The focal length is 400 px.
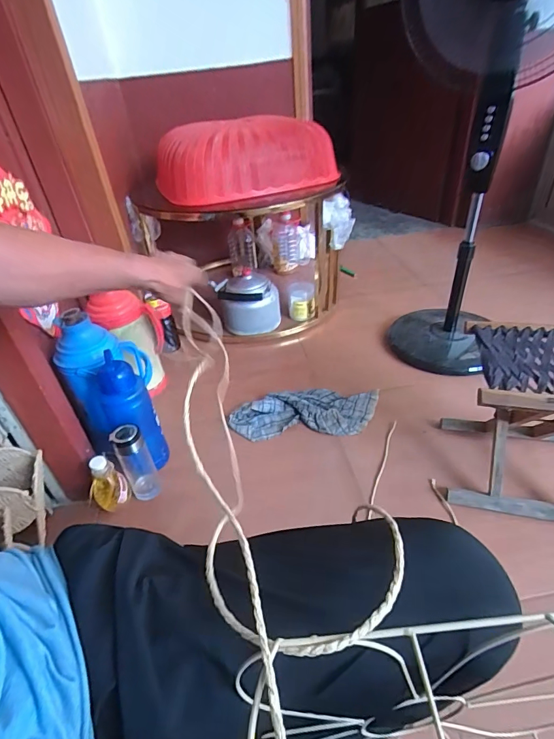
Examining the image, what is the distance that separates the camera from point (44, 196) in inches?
39.31

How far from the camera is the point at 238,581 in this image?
0.946 feet

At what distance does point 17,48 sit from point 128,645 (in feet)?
3.779

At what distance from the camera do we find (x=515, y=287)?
1.587 m

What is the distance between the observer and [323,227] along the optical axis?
4.225 feet

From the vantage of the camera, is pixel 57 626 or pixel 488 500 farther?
pixel 488 500

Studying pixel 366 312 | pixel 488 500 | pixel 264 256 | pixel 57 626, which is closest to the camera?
pixel 57 626

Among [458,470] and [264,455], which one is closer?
[458,470]

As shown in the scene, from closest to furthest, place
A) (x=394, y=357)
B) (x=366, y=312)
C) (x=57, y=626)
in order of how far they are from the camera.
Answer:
(x=57, y=626), (x=394, y=357), (x=366, y=312)

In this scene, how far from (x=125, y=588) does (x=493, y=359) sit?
0.715m

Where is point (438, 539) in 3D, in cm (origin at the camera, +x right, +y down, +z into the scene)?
(12.2, 12.8, 29.9)

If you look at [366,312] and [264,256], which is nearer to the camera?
[366,312]

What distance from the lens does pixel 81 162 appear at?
997mm

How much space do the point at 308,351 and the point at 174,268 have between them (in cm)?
77.2

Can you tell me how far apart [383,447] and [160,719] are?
2.649 ft

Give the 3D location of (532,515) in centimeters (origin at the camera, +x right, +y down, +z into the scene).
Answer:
(50.1, 28.6, 78.2)

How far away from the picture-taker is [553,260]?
1638 millimetres

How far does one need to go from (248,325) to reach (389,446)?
0.661m

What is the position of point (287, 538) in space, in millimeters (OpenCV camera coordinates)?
(9, 145, 337)

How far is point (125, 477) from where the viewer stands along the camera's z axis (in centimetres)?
87.3

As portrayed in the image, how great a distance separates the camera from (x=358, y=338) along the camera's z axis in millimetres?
1391

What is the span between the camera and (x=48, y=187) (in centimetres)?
99.4

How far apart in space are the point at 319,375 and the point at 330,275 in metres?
0.499
